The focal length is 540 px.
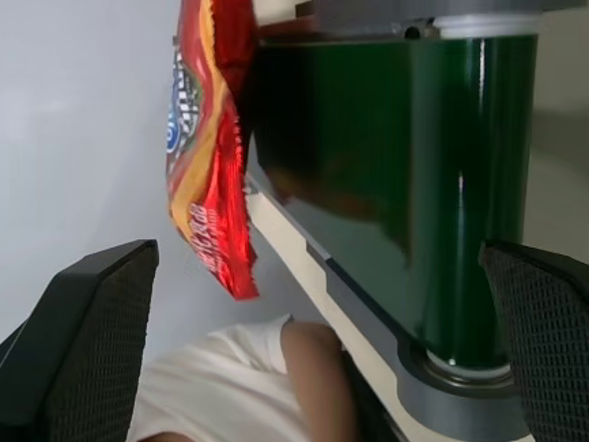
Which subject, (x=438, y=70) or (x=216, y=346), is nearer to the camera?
(x=438, y=70)

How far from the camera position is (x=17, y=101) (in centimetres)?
78.1

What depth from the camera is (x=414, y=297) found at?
0.476ft

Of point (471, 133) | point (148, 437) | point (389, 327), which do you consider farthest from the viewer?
point (148, 437)

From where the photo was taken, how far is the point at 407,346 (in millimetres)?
153

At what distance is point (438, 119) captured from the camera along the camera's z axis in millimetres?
122

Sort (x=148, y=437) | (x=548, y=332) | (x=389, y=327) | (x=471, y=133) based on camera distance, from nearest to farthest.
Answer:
(x=548, y=332), (x=471, y=133), (x=389, y=327), (x=148, y=437)

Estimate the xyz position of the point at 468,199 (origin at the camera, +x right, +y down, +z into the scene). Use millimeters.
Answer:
(39, -5, 123)

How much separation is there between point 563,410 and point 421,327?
0.065 meters

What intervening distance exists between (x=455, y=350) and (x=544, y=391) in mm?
54

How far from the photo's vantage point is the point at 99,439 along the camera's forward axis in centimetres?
7.1

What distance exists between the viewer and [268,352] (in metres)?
0.821

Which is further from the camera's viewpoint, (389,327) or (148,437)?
(148,437)

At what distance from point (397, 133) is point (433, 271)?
0.036m

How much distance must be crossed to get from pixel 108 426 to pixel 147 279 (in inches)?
1.15

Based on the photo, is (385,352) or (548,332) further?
(385,352)

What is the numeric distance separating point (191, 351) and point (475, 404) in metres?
0.743

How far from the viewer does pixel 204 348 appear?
0.833m

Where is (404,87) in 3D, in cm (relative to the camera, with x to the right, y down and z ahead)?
(2.7, -3.3, 13.1)

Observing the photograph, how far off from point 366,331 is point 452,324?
0.048 metres

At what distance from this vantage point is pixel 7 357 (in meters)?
0.063

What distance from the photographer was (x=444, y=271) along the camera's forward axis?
13.2 cm

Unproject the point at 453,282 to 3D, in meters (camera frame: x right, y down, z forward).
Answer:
(0.038, 0.015, 0.131)
